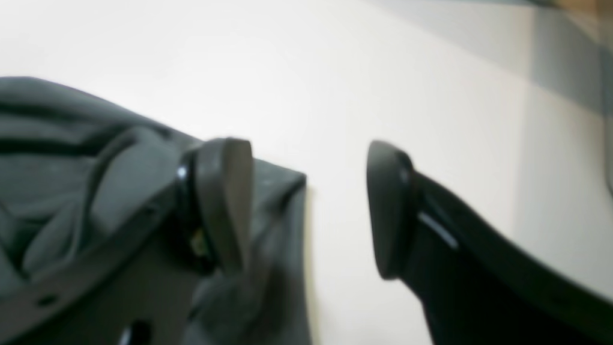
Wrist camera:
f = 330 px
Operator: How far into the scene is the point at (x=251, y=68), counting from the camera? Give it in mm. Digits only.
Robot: 297
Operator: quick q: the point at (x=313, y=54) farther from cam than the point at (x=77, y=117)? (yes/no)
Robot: yes
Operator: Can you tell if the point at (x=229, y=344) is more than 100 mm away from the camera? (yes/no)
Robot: yes
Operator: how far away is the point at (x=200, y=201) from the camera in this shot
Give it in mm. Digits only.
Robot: 85
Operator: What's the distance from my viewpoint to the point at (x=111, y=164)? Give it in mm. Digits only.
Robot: 221
